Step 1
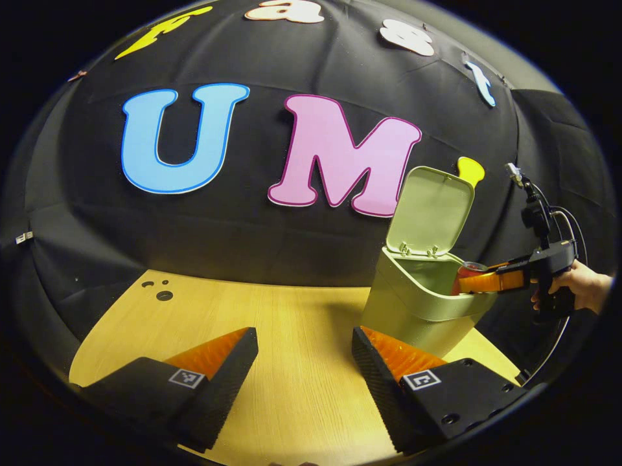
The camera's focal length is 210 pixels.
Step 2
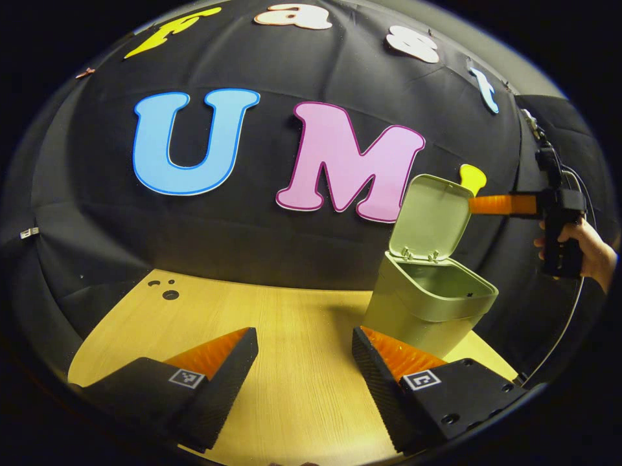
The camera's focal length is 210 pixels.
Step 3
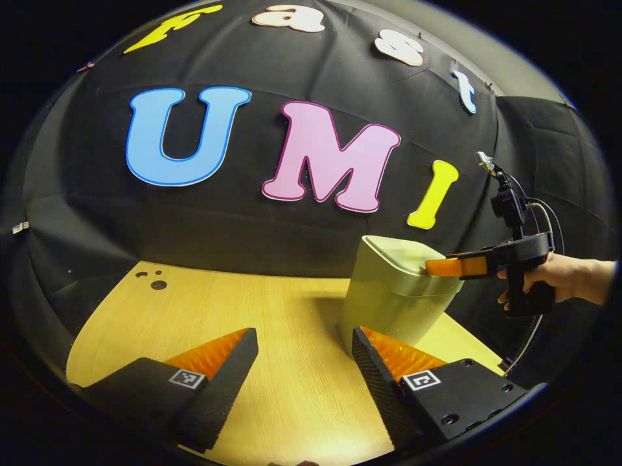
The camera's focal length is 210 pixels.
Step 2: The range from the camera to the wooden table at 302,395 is 27.8 centimetres.
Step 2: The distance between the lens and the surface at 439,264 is 41.0 centimetres.
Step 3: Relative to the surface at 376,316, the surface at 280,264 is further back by 30.3 centimetres.
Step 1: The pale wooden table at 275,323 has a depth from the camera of 47.4 centimetres.
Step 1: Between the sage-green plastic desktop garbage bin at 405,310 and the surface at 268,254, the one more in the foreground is the sage-green plastic desktop garbage bin at 405,310.
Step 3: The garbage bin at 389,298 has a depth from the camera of 31.8 centimetres.
